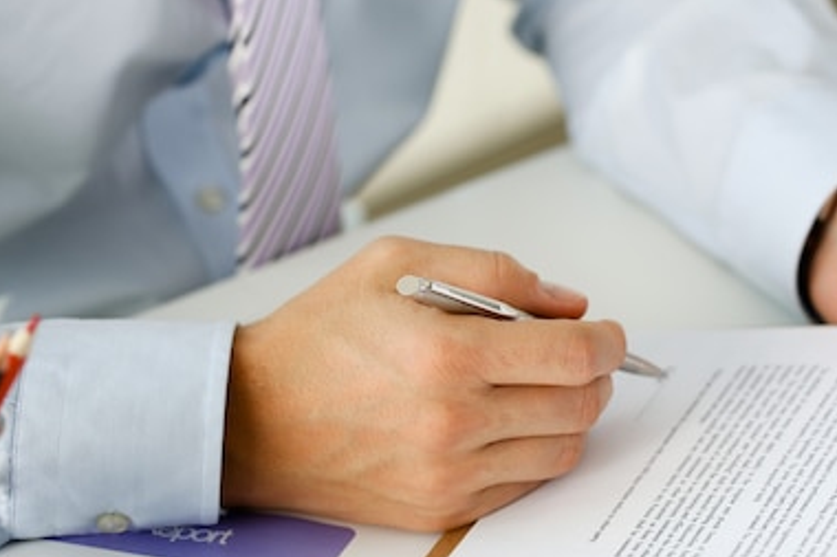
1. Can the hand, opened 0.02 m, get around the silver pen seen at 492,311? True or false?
True
